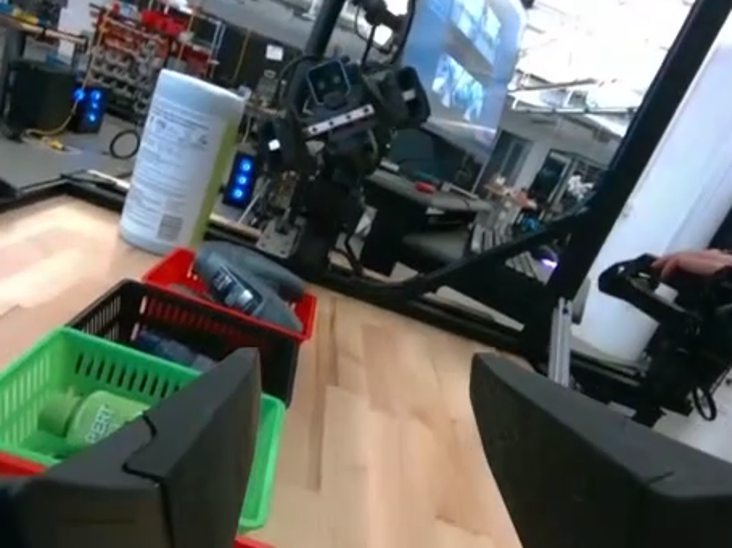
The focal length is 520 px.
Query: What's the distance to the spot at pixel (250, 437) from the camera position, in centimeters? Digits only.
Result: 9
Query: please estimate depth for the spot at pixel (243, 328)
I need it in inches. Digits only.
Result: 18
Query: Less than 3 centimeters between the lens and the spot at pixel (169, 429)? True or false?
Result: False.
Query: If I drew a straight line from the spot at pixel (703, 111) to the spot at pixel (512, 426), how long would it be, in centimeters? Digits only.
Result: 398
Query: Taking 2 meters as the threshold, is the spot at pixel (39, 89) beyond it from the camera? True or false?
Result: True.
